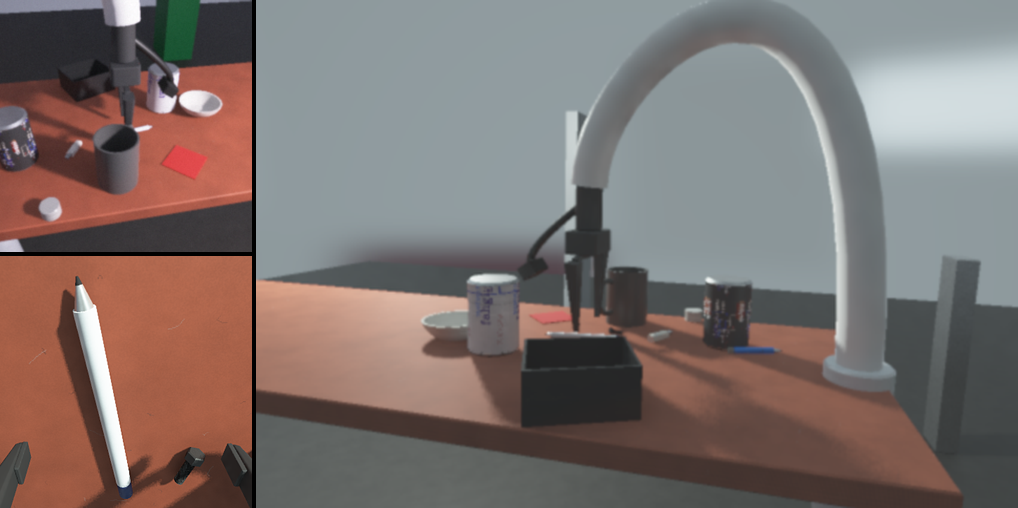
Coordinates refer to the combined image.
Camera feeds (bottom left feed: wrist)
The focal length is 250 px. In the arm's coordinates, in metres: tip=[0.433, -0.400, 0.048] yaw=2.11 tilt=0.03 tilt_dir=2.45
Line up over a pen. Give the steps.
Pen: pixel (101, 384)
Spot straight below the gripper: (121, 414)
Offset right in the image: about -0.011 m
Offset up in the image: about 0.024 m
Image right, in the arm's axes = (cos(yaw), sin(yaw)) = (cos(2.11), sin(2.11)) = (-0.513, 0.858)
Image up, in the arm's axes = (-sin(yaw), cos(yaw)) = (-0.858, -0.513)
Move = offset right * image right + offset up * image up = -0.011 * (-0.513, 0.858) + 0.024 * (-0.858, -0.513) = (-0.015, -0.022) m
New position = tip + move = (0.433, -0.400) + (-0.015, -0.022) = (0.418, -0.422) m
Distance to move = sqrt((-0.015)^2 + (-0.022)^2) = 0.027 m
Lined up already (within 0.02 m)? 0.027 >= 0.02, so no
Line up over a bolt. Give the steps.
Bolt: pixel (191, 462)
Spot straight below the gripper: (121, 414)
Offset right in the image: about 0.040 m
Offset up in the image: about -0.027 m
Image right, in the arm's axes = (cos(yaw), sin(yaw)) = (cos(2.11), sin(2.11)) = (-0.513, 0.858)
Image up, in the arm's axes = (-sin(yaw), cos(yaw)) = (-0.858, -0.513)
Move = offset right * image right + offset up * image up = 0.040 * (-0.513, 0.858) + (-0.027) * (-0.858, -0.513) = (0.003, 0.048) m
New position = tip + move = (0.433, -0.400) + (0.003, 0.048) = (0.436, -0.352) m
Distance to move = sqrt(0.003^2 + 0.048^2) = 0.048 m
Lined up already (within 0.02 m)? 0.048 >= 0.02, so no
